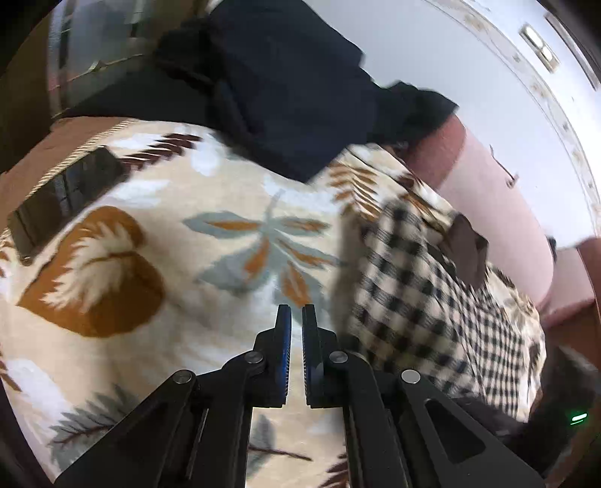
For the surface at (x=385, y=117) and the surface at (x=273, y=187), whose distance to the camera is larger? That's the surface at (x=385, y=117).
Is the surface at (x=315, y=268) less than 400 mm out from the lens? yes
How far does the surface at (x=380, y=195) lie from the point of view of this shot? Depth: 347 mm.
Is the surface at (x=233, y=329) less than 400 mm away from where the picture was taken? yes
